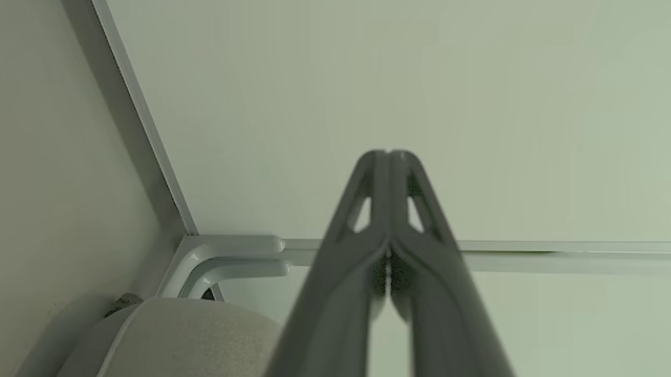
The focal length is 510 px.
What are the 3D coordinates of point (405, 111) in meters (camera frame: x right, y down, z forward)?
(0.104, -0.114, 0.746)

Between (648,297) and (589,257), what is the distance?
0.441ft

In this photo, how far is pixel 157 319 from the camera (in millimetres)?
765

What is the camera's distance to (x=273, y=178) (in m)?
0.850

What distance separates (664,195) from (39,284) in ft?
2.979

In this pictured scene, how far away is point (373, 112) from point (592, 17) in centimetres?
32.0

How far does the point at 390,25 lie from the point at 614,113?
0.337 metres

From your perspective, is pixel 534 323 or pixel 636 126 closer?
pixel 636 126

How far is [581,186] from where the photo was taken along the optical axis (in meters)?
0.765

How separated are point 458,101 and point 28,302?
2.099 ft

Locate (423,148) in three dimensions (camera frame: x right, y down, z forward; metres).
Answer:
(0.133, -0.062, 0.760)

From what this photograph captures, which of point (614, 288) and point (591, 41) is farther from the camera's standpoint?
point (614, 288)

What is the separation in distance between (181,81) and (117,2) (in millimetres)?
132

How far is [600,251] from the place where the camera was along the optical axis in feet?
2.682

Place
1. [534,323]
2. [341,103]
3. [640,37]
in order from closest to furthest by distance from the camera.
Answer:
[640,37], [341,103], [534,323]

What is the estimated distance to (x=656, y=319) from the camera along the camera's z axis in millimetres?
860

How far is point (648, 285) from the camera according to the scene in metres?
0.819

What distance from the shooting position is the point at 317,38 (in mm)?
700

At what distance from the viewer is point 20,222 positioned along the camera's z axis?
686 mm

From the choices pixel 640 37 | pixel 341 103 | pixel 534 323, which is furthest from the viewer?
pixel 534 323

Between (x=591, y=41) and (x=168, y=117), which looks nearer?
(x=591, y=41)

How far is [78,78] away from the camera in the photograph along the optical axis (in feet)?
2.656

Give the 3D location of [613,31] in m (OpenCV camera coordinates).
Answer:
(0.356, -0.201, 0.620)
